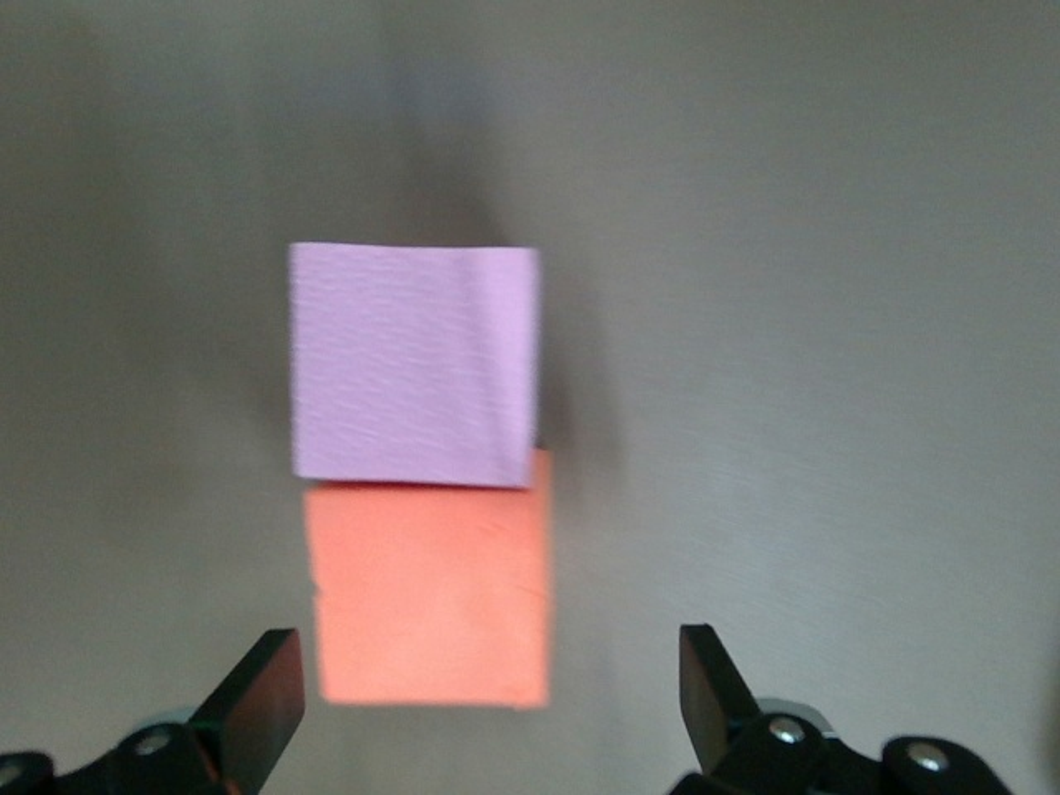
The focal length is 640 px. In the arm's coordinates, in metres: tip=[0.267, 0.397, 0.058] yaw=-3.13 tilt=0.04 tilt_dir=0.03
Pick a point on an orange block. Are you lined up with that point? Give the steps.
Orange block: at (433, 575)
Going straight down, the gripper lands at: (494, 620)
Error right in the picture ≈ -0.016 m
Error up in the picture ≈ 0.012 m
Picture right, in the arm's axes = (cos(yaw), sin(yaw)) = (cos(-3.13), sin(-3.13)) = (-1.000, -0.012)
Picture up, in the arm's axes = (-sin(yaw), cos(yaw)) = (0.012, -1.000)
Move = error right × picture right + error up × picture up = -0.016 × (-1.000, -0.012) + 0.012 × (0.012, -1.000) = (0.016, -0.012) m
Goal = tip + move = (0.267, 0.397) + (0.016, -0.012) = (0.283, 0.385) m
Length of the move = √(0.016² + (-0.012)²) = 0.02000 m
Lined up (within 0.02 m)? 0.02000 ≥ 0.02, so no
